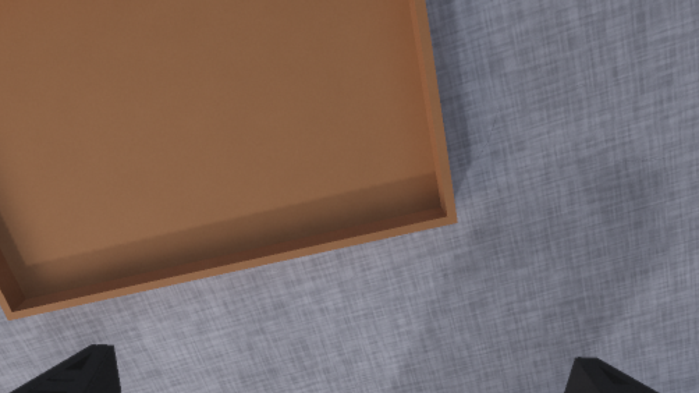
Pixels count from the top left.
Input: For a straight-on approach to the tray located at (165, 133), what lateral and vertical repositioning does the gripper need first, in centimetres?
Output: left by 6.4 cm and up by 2.4 cm
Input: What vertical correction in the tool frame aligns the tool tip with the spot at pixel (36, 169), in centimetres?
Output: up by 0.9 cm
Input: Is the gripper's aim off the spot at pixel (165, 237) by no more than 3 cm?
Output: no
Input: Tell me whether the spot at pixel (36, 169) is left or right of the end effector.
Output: left
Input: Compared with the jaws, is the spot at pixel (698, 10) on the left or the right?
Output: right
